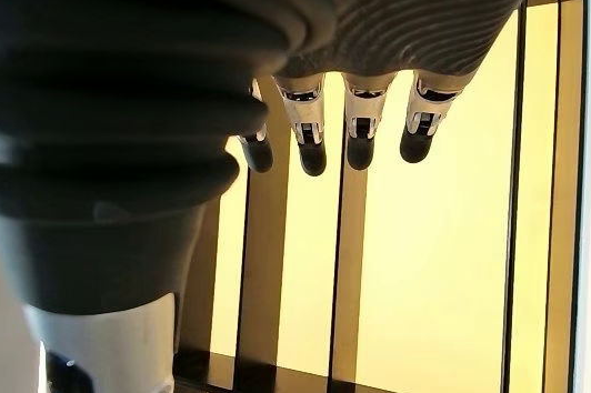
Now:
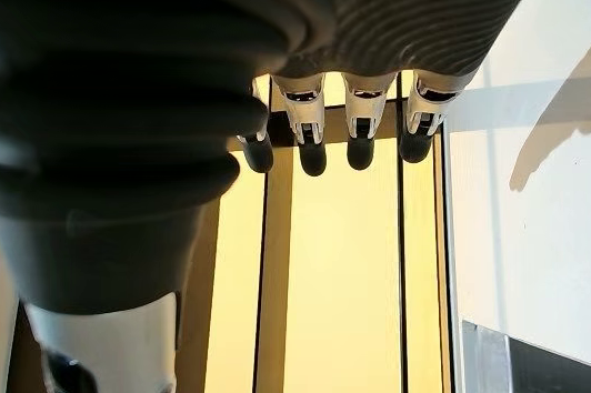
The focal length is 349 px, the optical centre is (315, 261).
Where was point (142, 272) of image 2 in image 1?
on the gripper
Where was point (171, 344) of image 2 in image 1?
on the gripper
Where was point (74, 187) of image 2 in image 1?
on the gripper
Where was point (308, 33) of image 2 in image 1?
on the gripper
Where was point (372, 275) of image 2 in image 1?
[472, 178]
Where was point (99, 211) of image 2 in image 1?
on the gripper
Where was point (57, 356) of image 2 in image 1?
on the gripper
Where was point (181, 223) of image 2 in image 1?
on the gripper
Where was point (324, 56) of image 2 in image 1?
on the gripper
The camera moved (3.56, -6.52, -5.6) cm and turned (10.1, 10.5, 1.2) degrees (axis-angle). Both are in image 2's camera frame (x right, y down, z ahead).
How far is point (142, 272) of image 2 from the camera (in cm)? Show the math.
In image 1: it moves with the camera, so can't triangulate
Depth ≈ 6.3 cm
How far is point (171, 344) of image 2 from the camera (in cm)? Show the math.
In image 1: it moves with the camera, so can't triangulate
Depth ≈ 7.7 cm
